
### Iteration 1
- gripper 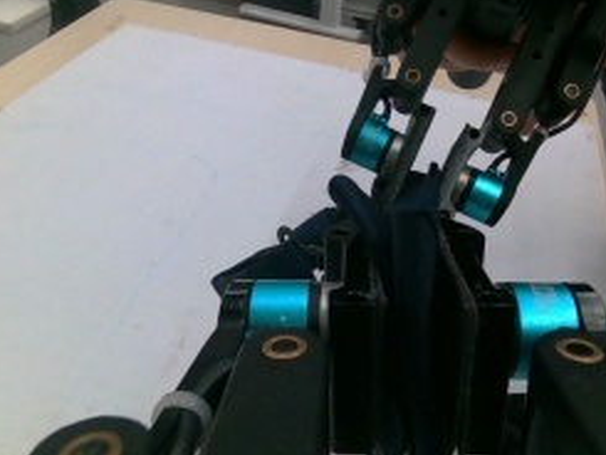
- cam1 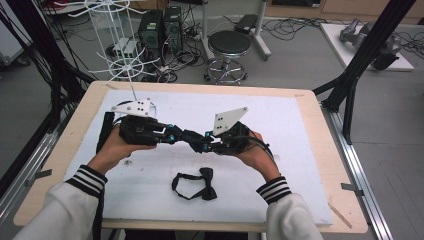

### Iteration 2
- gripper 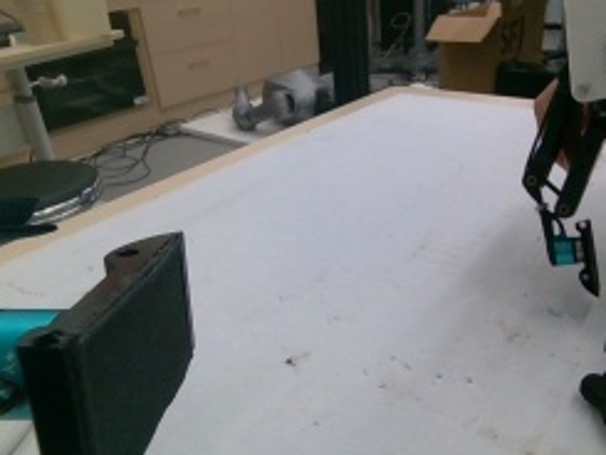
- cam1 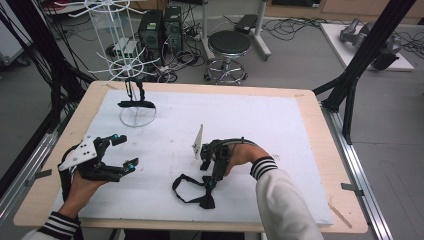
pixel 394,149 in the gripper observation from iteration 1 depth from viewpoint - 0.166 m

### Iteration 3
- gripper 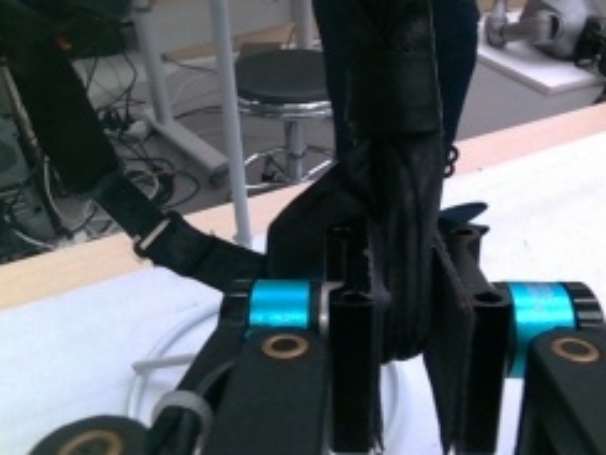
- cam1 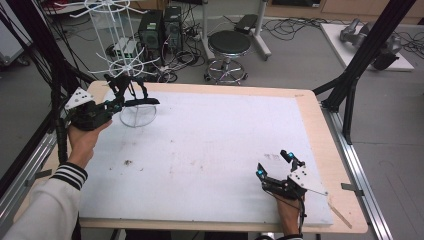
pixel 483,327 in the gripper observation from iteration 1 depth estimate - 0.076 m
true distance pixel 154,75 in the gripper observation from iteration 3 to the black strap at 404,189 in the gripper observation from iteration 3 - 1.767 m
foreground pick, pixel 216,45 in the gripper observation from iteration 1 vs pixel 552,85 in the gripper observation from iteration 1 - pixel 552,85 in the gripper observation from iteration 1
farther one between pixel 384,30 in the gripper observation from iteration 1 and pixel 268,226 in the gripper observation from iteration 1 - pixel 268,226 in the gripper observation from iteration 1
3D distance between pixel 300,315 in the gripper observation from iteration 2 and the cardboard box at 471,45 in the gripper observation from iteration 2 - 2.169 m
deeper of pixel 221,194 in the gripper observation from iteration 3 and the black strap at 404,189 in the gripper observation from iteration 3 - pixel 221,194 in the gripper observation from iteration 3
